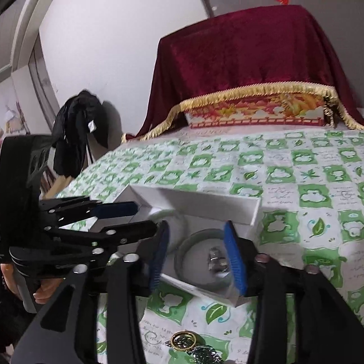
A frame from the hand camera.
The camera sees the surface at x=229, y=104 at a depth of 40.6 cm.
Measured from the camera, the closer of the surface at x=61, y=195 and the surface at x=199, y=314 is the surface at x=199, y=314.
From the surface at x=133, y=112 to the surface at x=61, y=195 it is 65.4 cm.
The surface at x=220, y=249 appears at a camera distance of 16.4 cm.
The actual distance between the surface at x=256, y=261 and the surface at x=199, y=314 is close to 9.9 cm.
